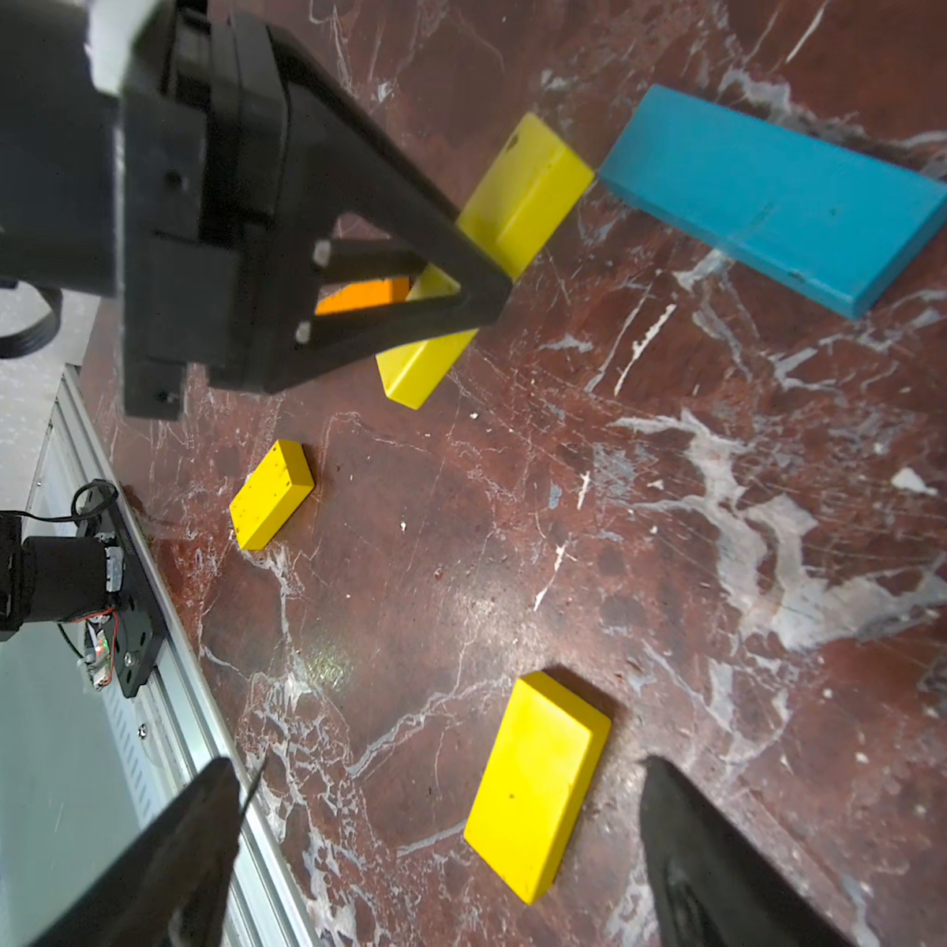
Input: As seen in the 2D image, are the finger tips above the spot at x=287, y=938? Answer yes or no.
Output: Yes.
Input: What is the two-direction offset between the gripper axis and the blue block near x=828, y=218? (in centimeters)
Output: Right by 10.0 centimetres; up by 8.2 centimetres.
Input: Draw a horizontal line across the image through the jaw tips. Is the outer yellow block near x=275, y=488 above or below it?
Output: Above.
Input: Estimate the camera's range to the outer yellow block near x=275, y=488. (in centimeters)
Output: 29.1 centimetres.
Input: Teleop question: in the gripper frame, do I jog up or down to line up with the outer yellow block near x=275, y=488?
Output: Down.
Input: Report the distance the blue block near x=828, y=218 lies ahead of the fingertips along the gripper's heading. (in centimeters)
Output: 8.8 centimetres.
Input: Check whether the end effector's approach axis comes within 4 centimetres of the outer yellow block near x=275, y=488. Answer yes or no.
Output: No.
